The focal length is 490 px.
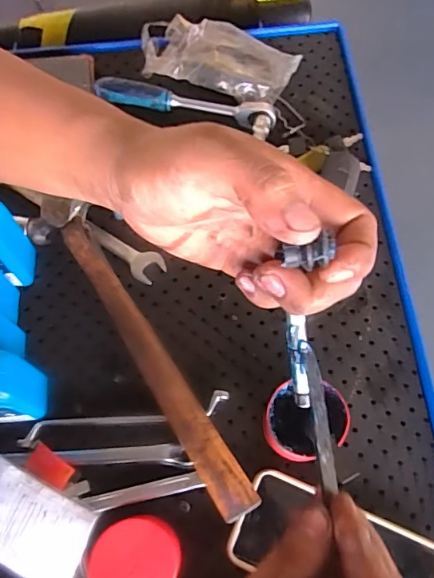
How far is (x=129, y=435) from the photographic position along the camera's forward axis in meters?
0.41

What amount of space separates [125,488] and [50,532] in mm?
68

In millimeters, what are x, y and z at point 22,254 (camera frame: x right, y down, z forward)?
(-179, -29, 456)

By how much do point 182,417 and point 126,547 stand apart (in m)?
0.11

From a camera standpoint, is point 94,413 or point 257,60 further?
point 257,60

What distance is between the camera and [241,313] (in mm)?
465

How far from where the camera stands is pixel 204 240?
27.7 cm

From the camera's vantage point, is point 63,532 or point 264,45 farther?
point 264,45

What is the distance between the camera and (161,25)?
0.60 metres

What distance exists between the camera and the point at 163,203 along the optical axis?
9.16 inches

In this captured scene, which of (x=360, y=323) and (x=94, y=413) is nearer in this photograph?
(x=94, y=413)

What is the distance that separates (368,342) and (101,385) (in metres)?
0.25

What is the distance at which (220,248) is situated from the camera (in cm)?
28.0

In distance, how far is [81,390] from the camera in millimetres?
431

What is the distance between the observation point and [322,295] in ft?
0.75

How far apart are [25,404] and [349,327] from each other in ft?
0.97

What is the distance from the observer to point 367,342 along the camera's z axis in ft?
1.50

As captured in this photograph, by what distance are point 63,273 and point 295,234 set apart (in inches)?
12.76

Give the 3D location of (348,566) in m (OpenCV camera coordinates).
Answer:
(0.059, 0.125, 0.202)

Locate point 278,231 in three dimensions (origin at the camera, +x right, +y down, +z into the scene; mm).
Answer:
(25, -22, 204)

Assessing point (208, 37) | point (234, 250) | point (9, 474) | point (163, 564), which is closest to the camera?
point (234, 250)

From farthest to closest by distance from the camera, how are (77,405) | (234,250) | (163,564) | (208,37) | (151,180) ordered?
(208,37) → (77,405) → (163,564) → (234,250) → (151,180)
